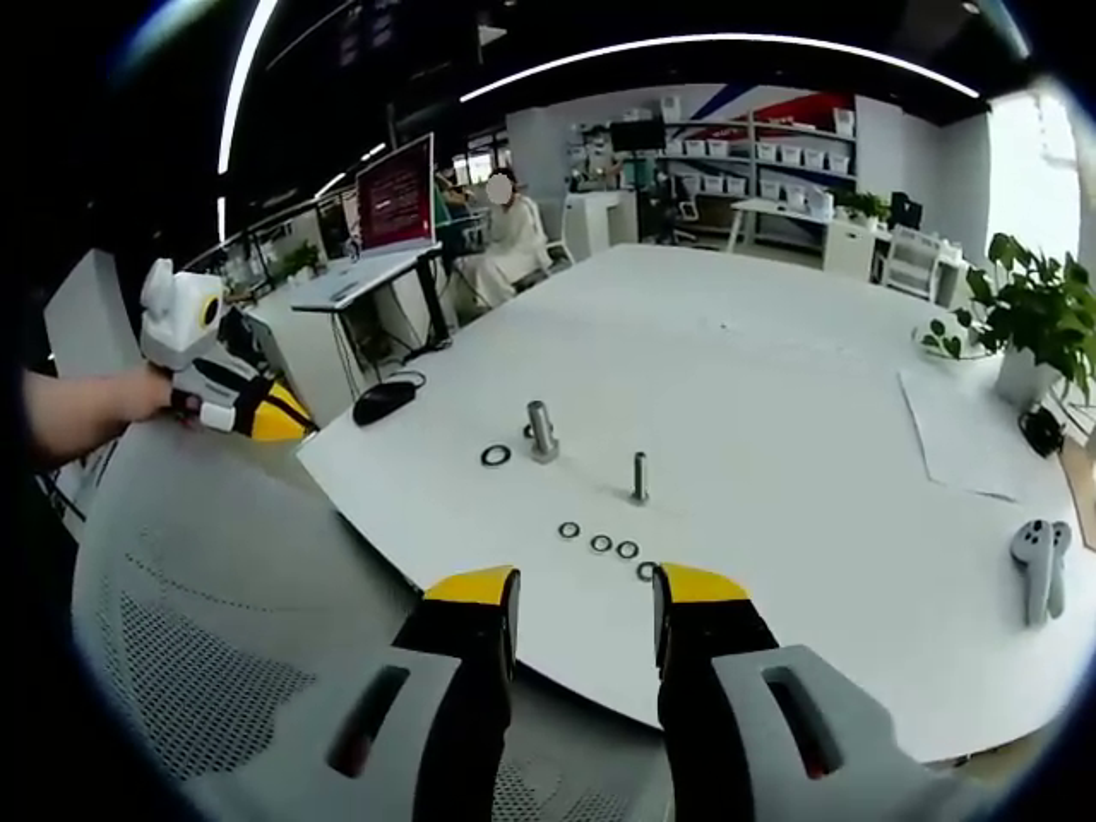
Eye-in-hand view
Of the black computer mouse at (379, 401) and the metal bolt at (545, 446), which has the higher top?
The metal bolt
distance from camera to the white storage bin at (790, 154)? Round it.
About 356 cm
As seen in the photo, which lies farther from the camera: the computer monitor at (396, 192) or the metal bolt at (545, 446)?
The computer monitor
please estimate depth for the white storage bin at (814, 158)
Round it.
About 335 cm
